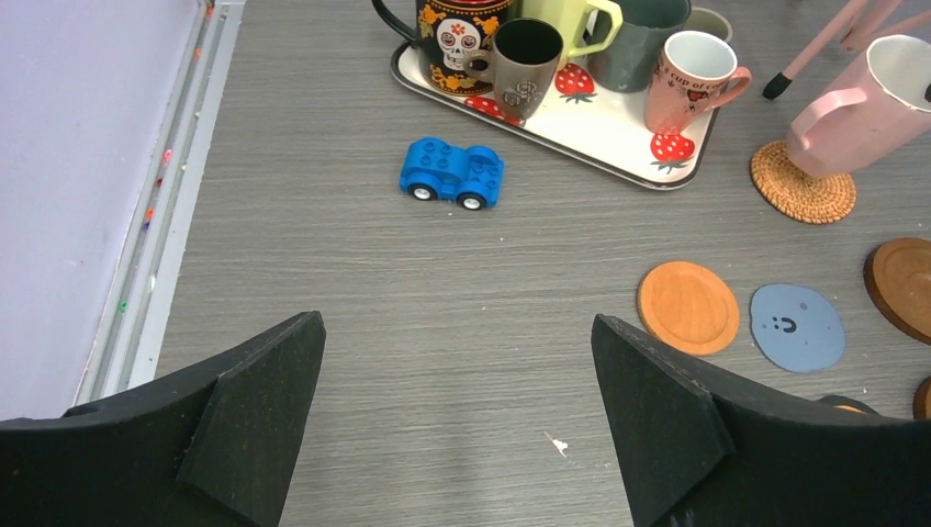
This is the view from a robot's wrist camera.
[INFO] longest side of the small blue toy car @ (x=447, y=172) (centimetres): 9.2
[INFO] lens-to-woven round coaster @ (x=816, y=200) distance (centimetres): 48.2
[INFO] the small blue toy car @ (x=447, y=172) grip opening (centimetres): 5.1
